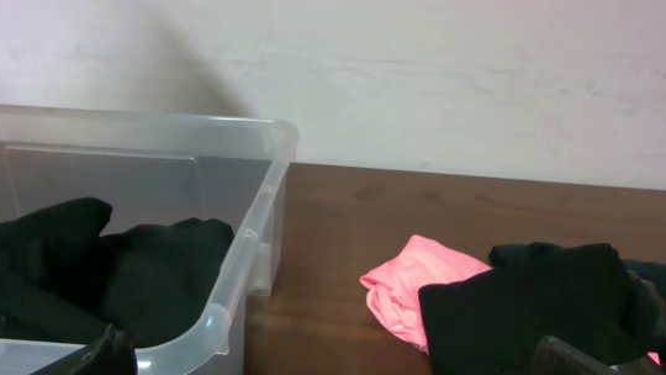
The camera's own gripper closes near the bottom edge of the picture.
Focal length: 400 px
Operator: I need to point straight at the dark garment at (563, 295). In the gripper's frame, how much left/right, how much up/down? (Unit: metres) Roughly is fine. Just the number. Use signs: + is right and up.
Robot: (0.14, -0.07)
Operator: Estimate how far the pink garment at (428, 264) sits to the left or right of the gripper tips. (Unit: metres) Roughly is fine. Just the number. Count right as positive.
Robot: 0.08
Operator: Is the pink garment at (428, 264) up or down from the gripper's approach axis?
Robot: down
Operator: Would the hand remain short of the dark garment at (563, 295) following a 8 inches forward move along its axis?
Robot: no
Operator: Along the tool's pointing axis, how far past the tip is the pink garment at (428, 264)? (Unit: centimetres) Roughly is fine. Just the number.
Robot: 23
